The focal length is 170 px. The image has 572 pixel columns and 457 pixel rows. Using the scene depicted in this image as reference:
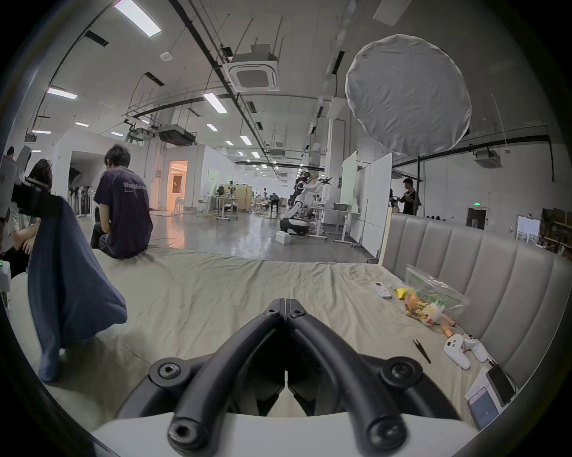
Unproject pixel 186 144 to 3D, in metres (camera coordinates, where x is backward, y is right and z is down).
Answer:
(-5.922, -4.338, -3.671)

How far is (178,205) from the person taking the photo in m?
5.791

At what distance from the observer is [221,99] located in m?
3.858

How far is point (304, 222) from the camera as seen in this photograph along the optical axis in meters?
4.112

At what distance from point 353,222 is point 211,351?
13.556 ft

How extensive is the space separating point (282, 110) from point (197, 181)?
4.560m

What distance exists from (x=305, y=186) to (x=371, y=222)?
1796 mm

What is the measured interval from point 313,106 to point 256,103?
234.7 centimetres

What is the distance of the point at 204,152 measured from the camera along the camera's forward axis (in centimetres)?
609.0

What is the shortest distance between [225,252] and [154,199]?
5.954 m

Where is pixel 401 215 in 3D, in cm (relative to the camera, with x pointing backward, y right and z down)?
(-83.9, 67.4, -7.8)

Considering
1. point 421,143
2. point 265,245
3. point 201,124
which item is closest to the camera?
point 421,143

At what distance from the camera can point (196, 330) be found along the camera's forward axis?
0.362 m

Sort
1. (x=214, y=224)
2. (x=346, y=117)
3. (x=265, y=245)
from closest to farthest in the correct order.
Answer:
1. (x=265, y=245)
2. (x=214, y=224)
3. (x=346, y=117)

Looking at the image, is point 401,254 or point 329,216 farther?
point 329,216

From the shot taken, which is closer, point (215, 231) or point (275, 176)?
point (215, 231)

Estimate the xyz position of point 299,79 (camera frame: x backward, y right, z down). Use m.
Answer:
(-3.973, 0.427, -4.705)

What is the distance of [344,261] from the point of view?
2501mm

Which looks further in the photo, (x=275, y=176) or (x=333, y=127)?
(x=275, y=176)

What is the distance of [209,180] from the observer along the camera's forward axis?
6.658 m

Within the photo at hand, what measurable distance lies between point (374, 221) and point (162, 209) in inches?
302.58

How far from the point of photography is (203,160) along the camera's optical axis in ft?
20.059

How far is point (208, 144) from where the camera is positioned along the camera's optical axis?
6.799 metres
